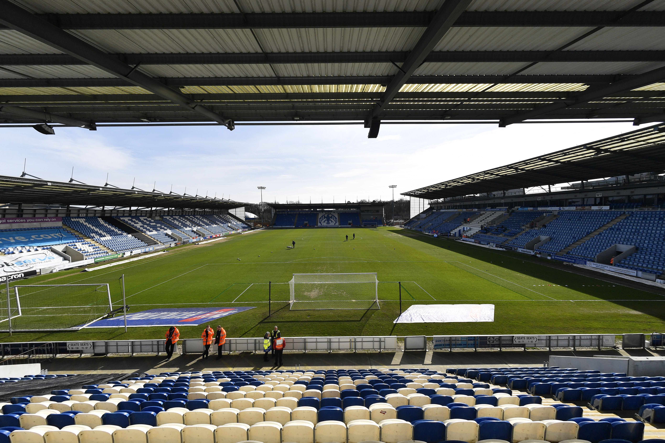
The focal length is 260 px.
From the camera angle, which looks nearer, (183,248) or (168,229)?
(183,248)

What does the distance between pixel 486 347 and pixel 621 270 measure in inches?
857

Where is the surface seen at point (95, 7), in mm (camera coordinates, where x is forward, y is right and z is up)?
(4277, -3875, 3502)

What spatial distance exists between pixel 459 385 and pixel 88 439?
728cm

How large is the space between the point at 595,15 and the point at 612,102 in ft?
14.7

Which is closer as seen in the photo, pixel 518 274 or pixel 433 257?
pixel 518 274

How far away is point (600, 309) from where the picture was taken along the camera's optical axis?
1544cm

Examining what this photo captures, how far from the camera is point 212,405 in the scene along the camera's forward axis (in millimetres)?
4984

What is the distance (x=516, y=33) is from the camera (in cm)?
495

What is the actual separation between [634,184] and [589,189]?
562 cm

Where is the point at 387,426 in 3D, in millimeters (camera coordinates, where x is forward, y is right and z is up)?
(3797, 804, -2975)

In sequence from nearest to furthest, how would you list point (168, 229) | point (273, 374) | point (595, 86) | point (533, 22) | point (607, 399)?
point (533, 22)
point (607, 399)
point (595, 86)
point (273, 374)
point (168, 229)

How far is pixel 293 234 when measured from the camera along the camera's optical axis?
217ft

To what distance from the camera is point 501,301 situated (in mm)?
17047

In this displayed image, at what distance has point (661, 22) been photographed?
441cm

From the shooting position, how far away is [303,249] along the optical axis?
4038cm

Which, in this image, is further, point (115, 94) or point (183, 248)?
point (183, 248)

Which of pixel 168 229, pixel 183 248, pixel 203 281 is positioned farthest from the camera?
pixel 168 229

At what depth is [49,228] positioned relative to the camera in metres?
36.5

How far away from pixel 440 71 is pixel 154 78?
22.1ft

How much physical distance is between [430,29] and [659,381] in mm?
10313

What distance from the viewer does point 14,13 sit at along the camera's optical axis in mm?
3914

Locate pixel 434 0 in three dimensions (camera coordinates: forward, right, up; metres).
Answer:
(4.30, 1.67, 3.64)
